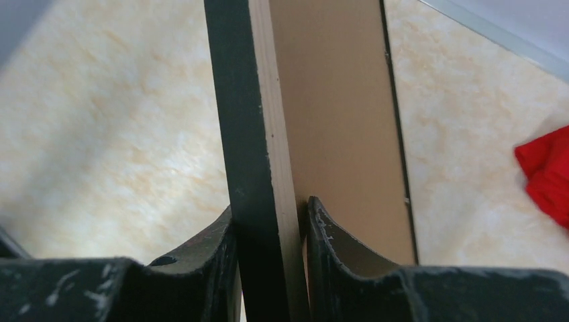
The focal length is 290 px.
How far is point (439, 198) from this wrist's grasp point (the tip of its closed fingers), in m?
0.340

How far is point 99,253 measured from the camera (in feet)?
1.513

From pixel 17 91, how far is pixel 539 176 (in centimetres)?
83.2

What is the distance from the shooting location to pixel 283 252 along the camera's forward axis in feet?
0.346

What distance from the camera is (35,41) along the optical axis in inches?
20.58

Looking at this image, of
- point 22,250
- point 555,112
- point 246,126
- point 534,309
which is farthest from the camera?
point 22,250

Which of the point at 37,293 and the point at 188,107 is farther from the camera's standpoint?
the point at 188,107

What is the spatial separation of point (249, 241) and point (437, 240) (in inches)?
14.99

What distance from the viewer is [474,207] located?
399 millimetres

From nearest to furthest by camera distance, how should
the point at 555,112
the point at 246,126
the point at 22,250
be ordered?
the point at 246,126 → the point at 555,112 → the point at 22,250

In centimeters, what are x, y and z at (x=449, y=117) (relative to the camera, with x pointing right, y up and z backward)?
(23.8, 6.7, -41.7)

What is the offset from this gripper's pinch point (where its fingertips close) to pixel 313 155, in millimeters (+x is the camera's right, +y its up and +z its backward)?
(19, 25, -11)

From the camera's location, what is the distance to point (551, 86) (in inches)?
15.92

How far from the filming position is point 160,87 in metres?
0.480

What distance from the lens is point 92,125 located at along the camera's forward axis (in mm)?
489

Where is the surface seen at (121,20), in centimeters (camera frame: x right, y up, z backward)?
(-28.7, 25.1, -50.5)

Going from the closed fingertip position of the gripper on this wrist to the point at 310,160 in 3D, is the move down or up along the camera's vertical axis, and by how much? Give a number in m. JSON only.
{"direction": "up", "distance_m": 0.022}

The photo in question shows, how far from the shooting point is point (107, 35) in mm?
505

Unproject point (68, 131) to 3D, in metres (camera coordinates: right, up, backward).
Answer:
(-0.372, 0.055, -0.493)

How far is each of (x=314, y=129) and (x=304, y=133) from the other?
14mm

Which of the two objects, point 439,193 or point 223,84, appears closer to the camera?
point 223,84

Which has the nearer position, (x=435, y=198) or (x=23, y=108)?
(x=435, y=198)

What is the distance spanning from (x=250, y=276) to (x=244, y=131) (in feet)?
0.175

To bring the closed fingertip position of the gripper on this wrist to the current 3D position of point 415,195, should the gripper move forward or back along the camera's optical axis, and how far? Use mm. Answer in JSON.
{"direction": "forward", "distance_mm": 261}

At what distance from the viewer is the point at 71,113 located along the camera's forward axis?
497 mm

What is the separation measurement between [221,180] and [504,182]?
0.407m

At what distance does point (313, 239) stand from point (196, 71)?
1.474 feet
